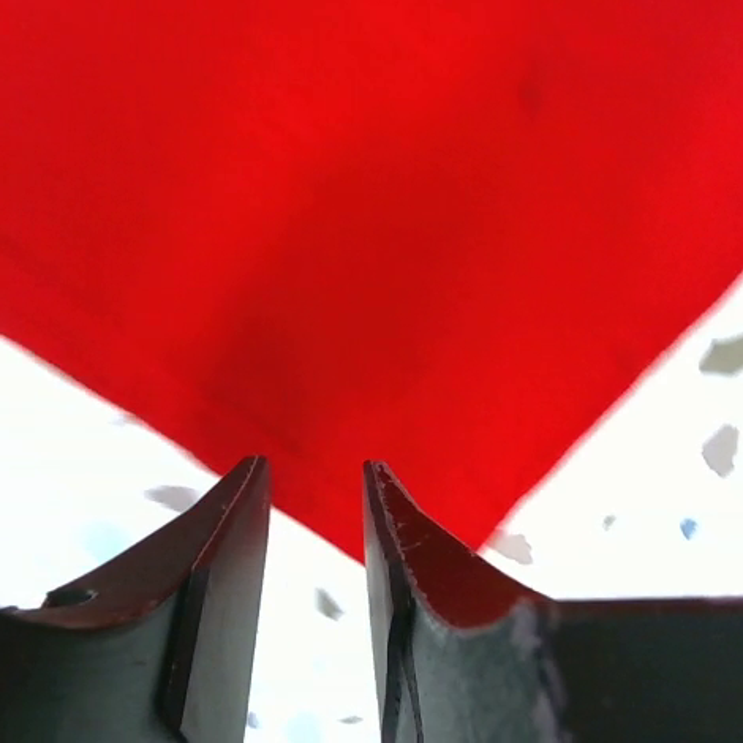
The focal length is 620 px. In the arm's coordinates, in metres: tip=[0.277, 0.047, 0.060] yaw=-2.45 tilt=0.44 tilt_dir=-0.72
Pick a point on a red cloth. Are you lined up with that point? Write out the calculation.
Red cloth: pixel (332, 228)
Spot straight below the gripper: (332, 385)
Offset right in the picture ~ 0.000 m
Offset up in the picture ~ 0.049 m
Picture right, in the arm's axes = (cos(yaw), sin(yaw)) = (cos(-2.45), sin(-2.45)) = (-0.770, -0.638)
Picture up, in the arm's axes = (-sin(yaw), cos(yaw)) = (0.638, -0.770)
Move = offset right * picture right + offset up * picture up = 0.000 * (-0.770, -0.638) + 0.049 * (0.638, -0.770) = (0.031, -0.038) m
Target = tip + move = (0.277, 0.047) + (0.031, -0.038) = (0.308, 0.009) m
Length of the move = sqrt(0.031**2 + (-0.038)**2) = 0.049 m
Lined up (within 0.02 m)? 0.049 >= 0.02, so no
